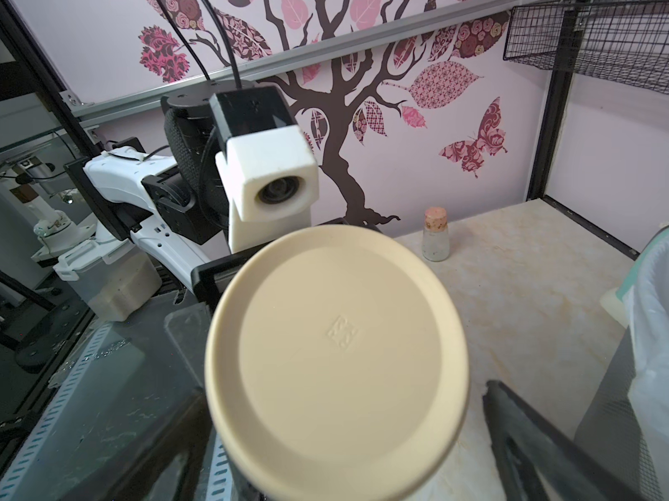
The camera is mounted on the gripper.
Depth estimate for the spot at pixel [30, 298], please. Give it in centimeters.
116 cm
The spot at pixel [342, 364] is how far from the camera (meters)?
0.09 m
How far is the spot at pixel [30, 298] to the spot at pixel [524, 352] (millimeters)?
1664 mm
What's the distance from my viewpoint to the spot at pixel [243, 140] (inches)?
4 in
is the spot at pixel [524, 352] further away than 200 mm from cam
yes
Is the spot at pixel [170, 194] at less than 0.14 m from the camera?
no
